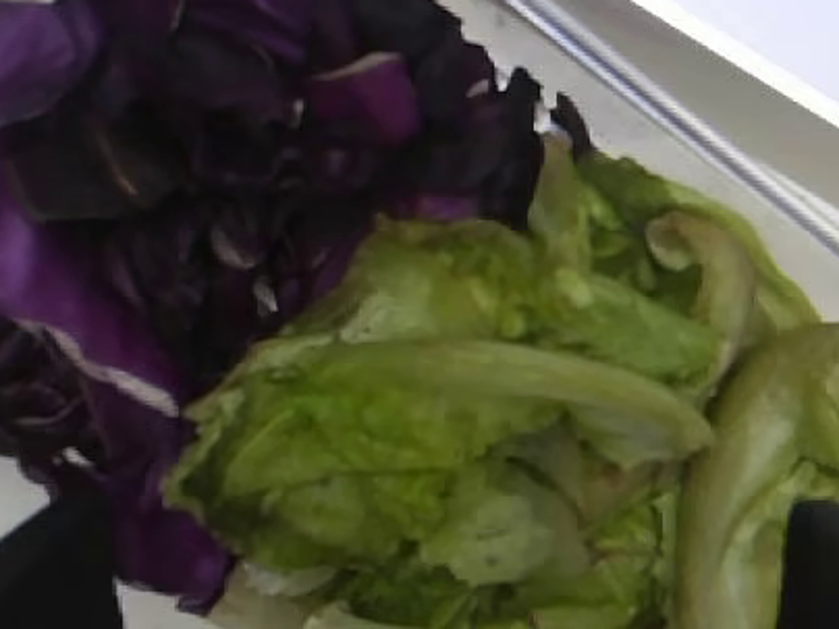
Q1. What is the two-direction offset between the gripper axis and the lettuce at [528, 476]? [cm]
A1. Shift 1.4 cm to the right and 2.1 cm down.

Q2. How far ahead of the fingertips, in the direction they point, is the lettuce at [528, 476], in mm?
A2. Approx. 57 mm.

